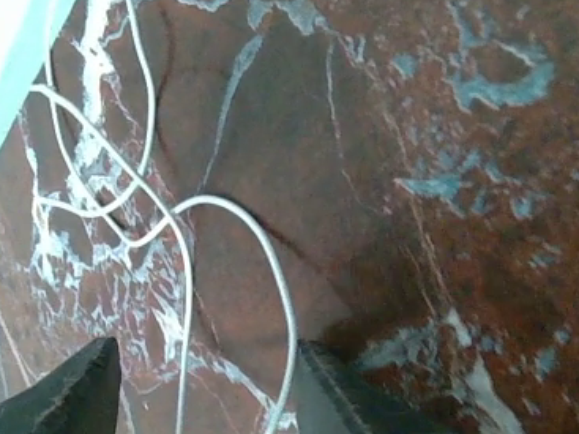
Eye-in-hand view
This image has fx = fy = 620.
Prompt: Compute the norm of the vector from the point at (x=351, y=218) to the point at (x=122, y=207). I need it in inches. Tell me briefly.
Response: Taking depth into account, the point at (x=351, y=218) and the point at (x=122, y=207) are 3.9 in apart.

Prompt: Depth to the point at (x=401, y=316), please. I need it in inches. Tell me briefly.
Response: Relative to the camera, the point at (x=401, y=316) sits at a depth of 5.0 in.

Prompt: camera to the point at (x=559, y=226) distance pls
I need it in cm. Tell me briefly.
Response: The distance between the lens and the point at (x=559, y=226) is 10.1 cm.

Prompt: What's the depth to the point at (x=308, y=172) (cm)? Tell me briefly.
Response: Along the camera's viewing axis, the point at (x=308, y=172) is 13.7 cm out.

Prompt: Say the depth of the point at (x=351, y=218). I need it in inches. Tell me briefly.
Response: Along the camera's viewing axis, the point at (x=351, y=218) is 5.2 in out.

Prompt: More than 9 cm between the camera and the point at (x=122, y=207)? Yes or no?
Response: yes

